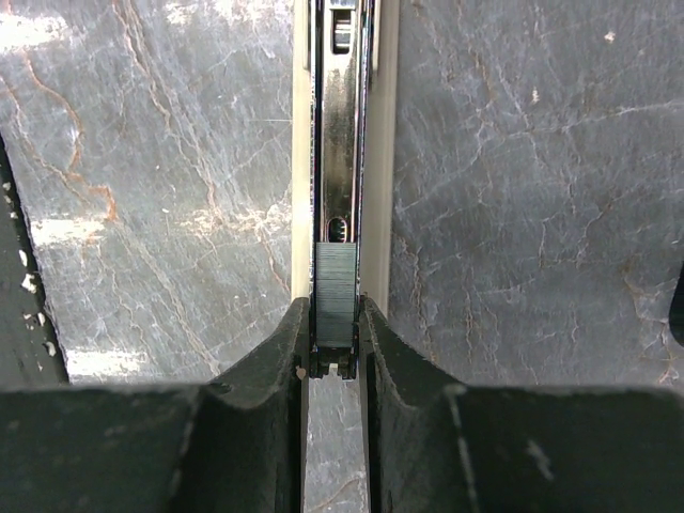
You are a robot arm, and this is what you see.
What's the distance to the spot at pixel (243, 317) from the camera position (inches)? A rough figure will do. Approximately 7 in
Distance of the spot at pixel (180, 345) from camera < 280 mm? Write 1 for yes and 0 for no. 1
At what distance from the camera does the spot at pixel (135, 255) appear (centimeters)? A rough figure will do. Approximately 17 cm
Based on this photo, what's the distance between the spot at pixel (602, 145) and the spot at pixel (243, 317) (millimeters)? Approximately 145 mm
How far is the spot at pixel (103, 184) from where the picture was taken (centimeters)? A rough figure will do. Approximately 16 cm
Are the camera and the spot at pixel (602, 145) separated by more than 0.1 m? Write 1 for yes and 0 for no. 1
